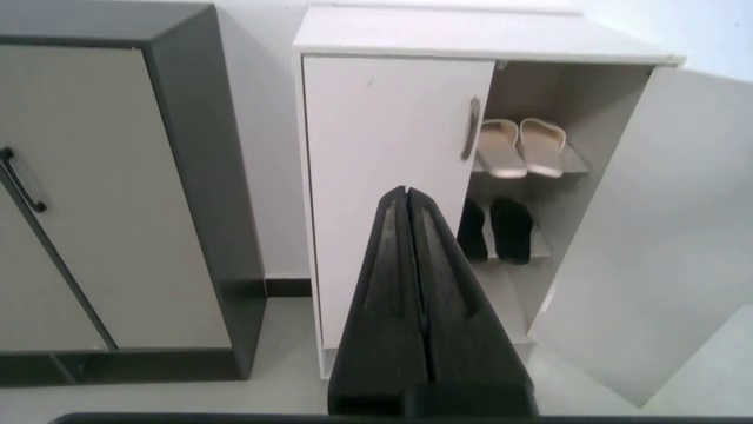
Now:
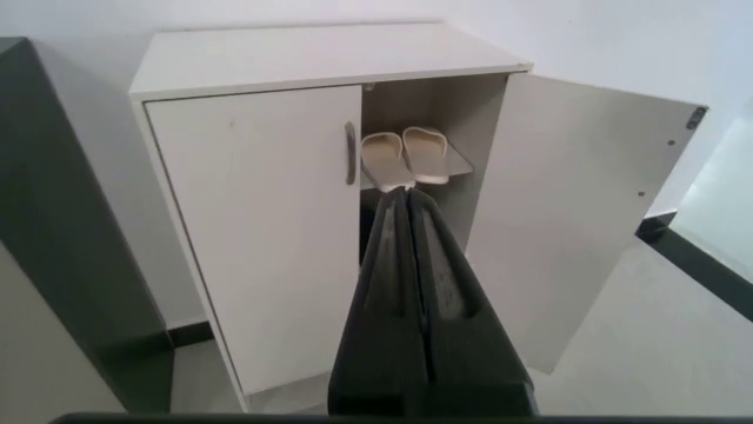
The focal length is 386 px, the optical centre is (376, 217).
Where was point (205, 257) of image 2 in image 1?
[319, 208]
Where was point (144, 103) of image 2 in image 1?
[302, 55]
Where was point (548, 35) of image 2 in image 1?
[700, 40]
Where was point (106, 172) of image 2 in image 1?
[242, 127]
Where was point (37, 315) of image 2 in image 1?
[178, 233]
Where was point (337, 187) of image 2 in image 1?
[450, 163]
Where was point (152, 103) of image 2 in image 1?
[308, 56]
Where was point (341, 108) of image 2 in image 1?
[471, 82]
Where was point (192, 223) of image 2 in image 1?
[316, 174]
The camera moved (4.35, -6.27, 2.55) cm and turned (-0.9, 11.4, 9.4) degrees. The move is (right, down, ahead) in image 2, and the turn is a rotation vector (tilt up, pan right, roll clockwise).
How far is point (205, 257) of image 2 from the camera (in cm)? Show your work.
In image 1: (319, 208)
Lens distortion: small
With the camera's turn undone = (319, 208) rotated by (0.9, -11.4, -9.4) degrees = (236, 218)
Parallax in y = 218 − 257 = -39 px
Pixels from centre = 218 − 217 = 1 px
Depth = (focal length × move down − pixels from centre × move ahead) ÷ parallax = (386 × (-6.27) − 1 × 2.55) ÷ (-39) = (-2420.22 − 2.55) ÷ (-39) = -2422.77 ÷ (-39) = 62.1 cm
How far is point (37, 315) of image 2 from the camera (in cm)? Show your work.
In image 1: (178, 233)
Lens distortion: small
With the camera's turn undone = (178, 233) rotated by (0.9, -11.4, -9.4) degrees = (75, 272)
Parallax in y = 272 − 315 = -43 px
Pixels from centre = 272 − 217 = 55 px
Depth = (focal length × move down − pixels from centre × move ahead) ÷ parallax = (386 × (-6.27) − 55 × 2.55) ÷ (-43) = (-2420.22 − 140.25) ÷ (-43) = -2560.47 ÷ (-43) = 59.5 cm
